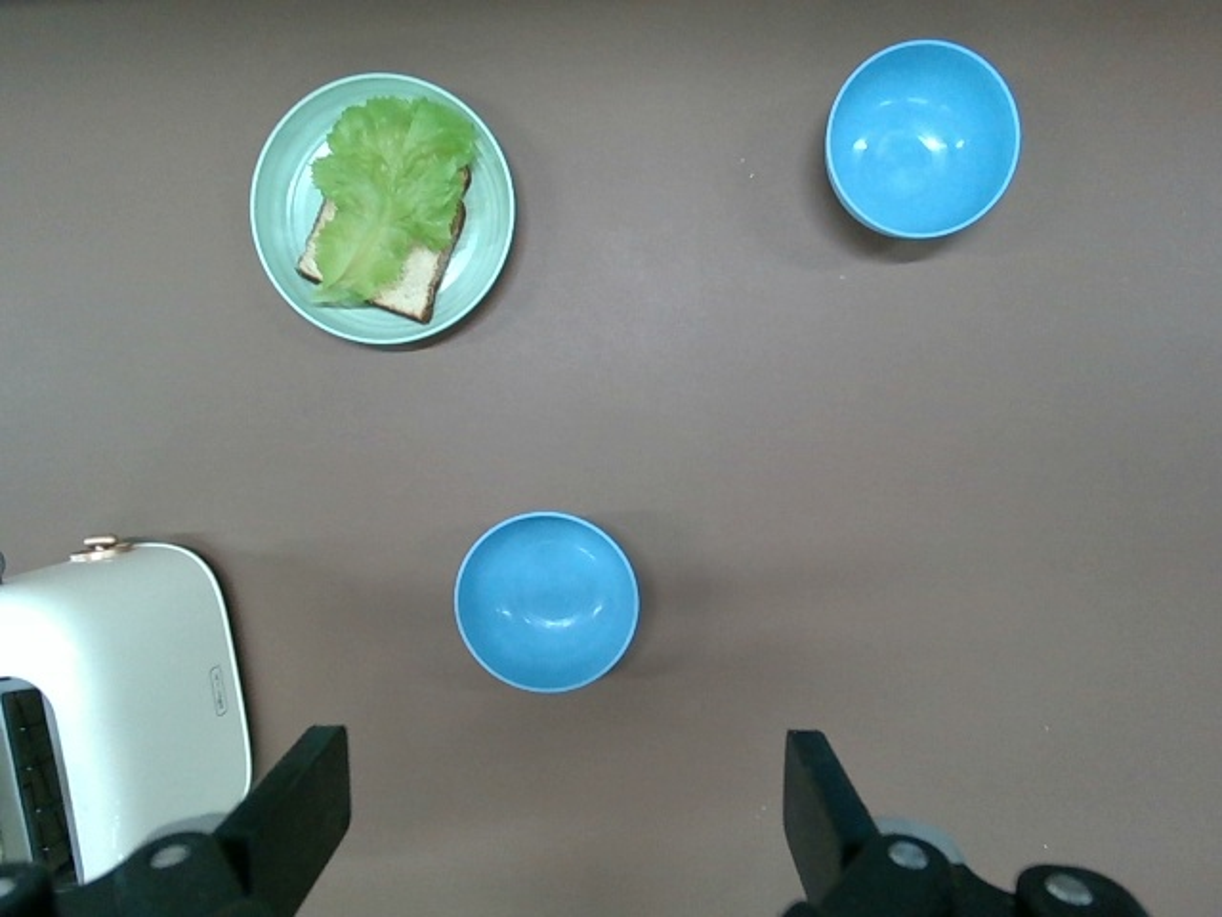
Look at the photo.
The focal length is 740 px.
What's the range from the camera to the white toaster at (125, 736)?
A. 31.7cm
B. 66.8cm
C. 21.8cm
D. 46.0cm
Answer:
D. 46.0cm
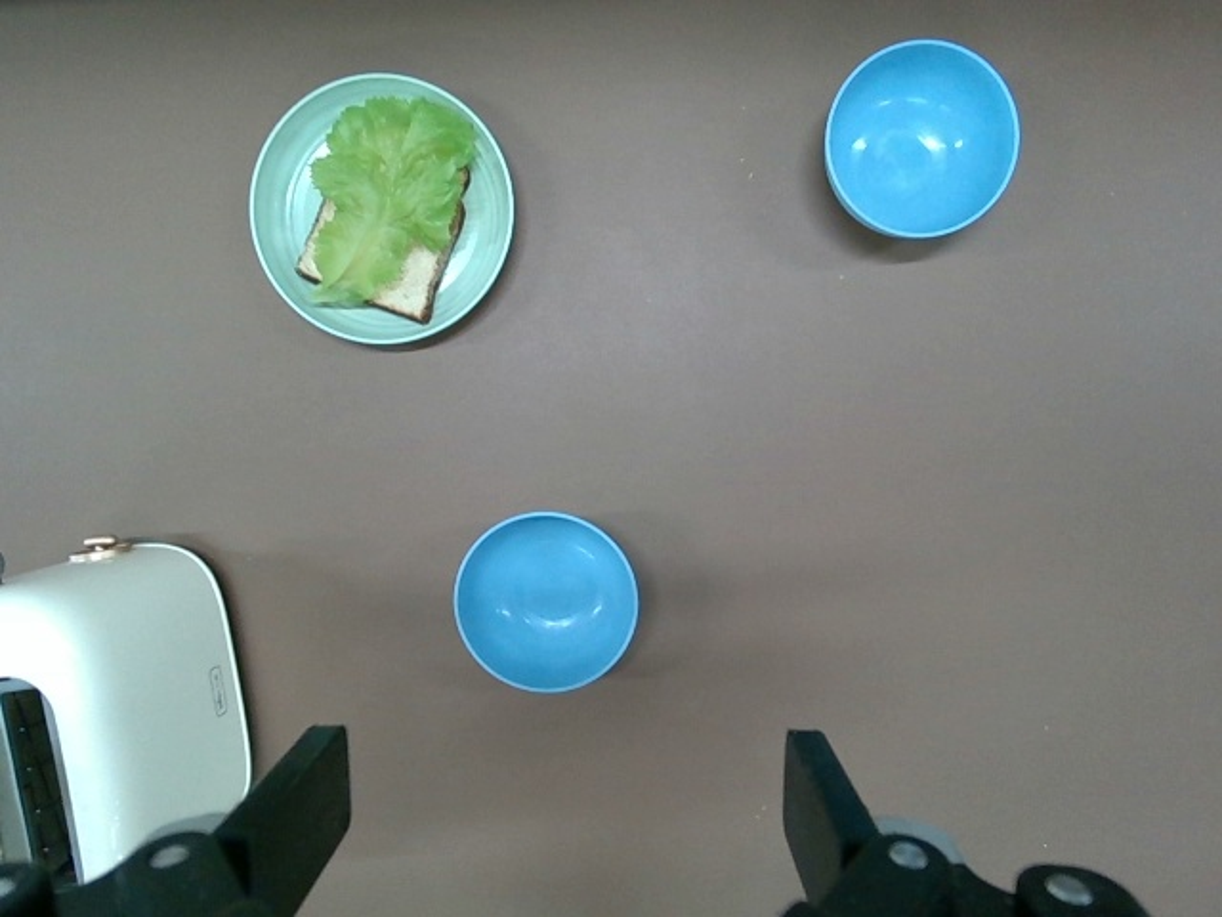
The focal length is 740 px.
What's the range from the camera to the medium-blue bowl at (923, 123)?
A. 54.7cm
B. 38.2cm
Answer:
A. 54.7cm
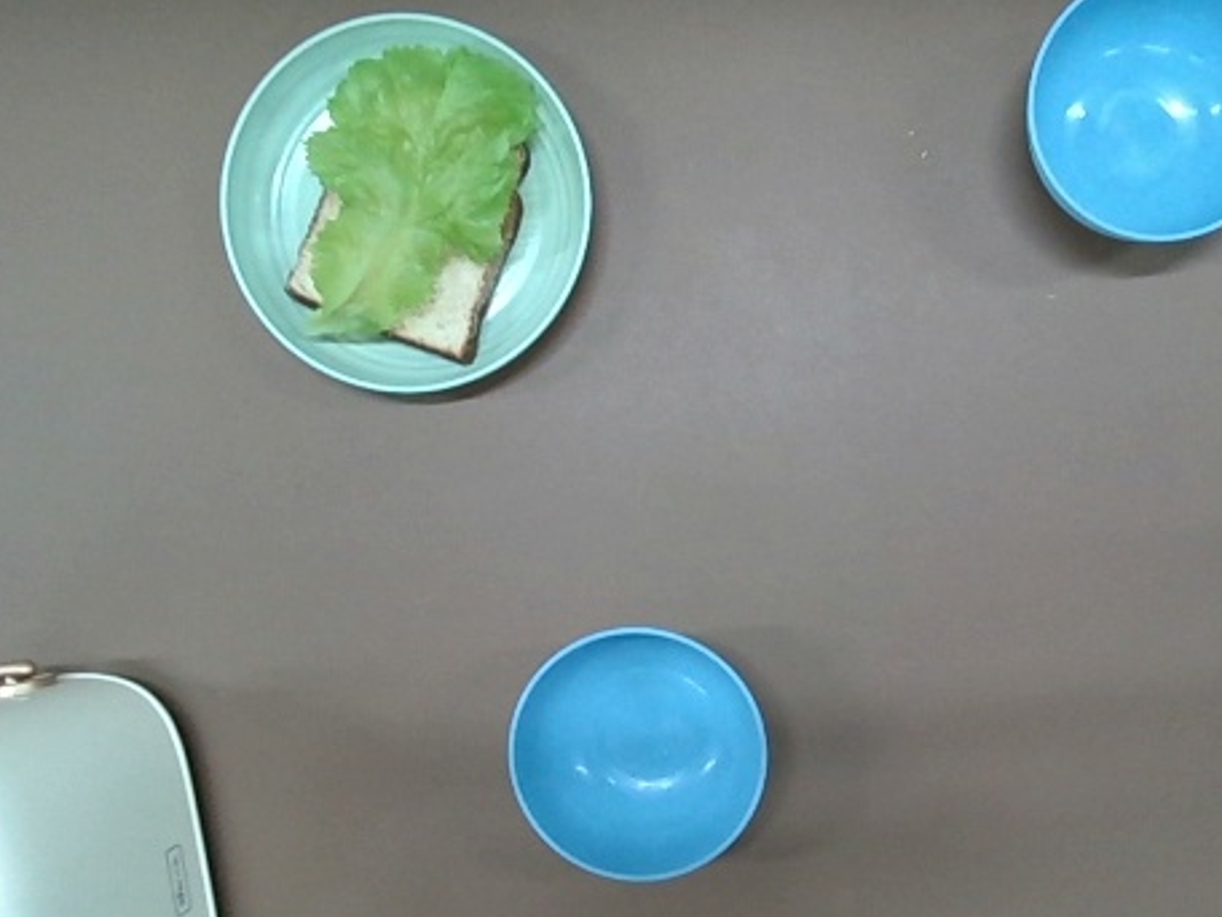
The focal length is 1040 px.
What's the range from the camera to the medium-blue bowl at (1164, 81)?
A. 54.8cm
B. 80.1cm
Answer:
A. 54.8cm
